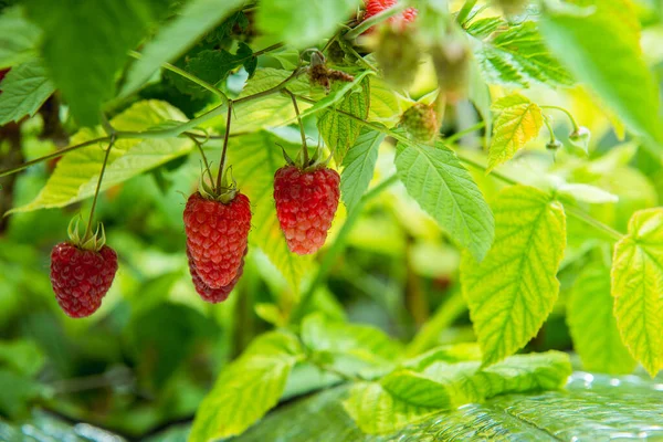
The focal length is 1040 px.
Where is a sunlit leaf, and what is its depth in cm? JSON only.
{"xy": [516, 272], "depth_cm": 32.1}
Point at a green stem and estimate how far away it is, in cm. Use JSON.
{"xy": [337, 248], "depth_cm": 42.3}
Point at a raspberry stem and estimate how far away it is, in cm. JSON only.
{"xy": [97, 189], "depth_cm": 29.7}
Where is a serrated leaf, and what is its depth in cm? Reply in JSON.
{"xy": [450, 389], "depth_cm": 34.1}
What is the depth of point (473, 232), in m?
0.294
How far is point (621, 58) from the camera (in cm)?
21.3
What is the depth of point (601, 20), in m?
0.218
